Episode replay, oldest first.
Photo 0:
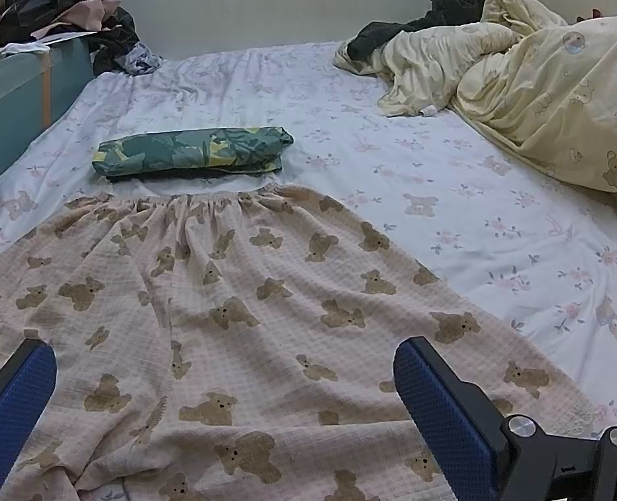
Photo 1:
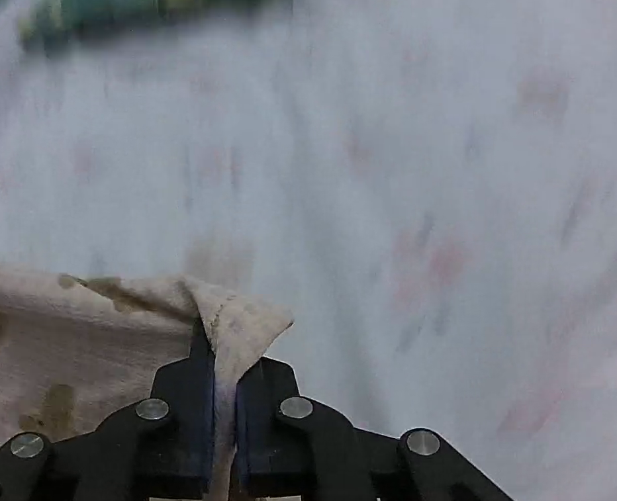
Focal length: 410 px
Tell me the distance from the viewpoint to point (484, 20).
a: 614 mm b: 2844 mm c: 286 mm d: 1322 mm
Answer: c
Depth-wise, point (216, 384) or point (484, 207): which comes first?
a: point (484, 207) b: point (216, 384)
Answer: b
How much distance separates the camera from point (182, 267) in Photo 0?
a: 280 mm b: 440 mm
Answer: b
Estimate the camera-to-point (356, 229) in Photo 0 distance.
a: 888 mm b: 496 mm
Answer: b
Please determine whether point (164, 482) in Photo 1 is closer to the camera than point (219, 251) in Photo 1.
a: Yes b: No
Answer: a
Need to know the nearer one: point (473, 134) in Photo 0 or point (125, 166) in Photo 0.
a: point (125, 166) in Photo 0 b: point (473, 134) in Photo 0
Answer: a
